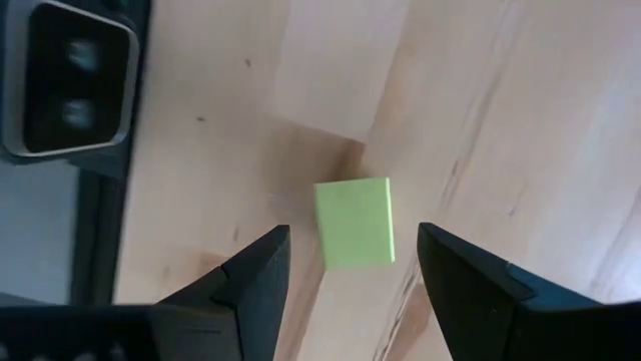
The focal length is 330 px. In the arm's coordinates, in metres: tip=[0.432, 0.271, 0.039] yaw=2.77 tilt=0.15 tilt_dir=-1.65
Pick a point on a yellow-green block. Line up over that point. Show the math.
Yellow-green block: at (353, 201)
Going straight down, the gripper lands at: (356, 217)
Error right in the picture ≈ -0.002 m
Error up in the picture ≈ 0.007 m
Picture right, in the arm's axes = (cos(yaw), sin(yaw)) = (cos(2.77), sin(2.77)) = (-0.932, 0.363)
Picture up, in the arm's axes = (-sin(yaw), cos(yaw)) = (-0.363, -0.932)
Move = error right · picture right + error up · picture up = -0.002 · (-0.932, 0.363) + 0.007 · (-0.363, -0.932) = (-0.001, -0.007) m
Goal = tip + move = (0.432, 0.271) + (-0.001, -0.007) = (0.431, 0.264) m
Length of the move = √((-0.001)² + (-0.007)²) = 0.007 m
Lined up already (within 0.02 m)? 0.007 < 0.02, so yes
